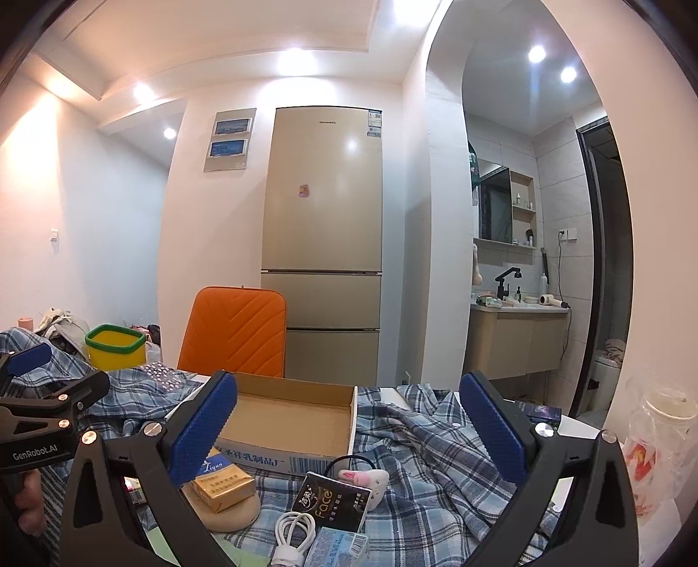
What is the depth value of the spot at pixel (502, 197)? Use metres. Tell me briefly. The camera is 1.61 m from the spot at pixel (502, 197).
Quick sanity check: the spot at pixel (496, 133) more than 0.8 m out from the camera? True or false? true
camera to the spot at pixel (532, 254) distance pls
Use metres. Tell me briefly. I'd estimate 1.72 m.
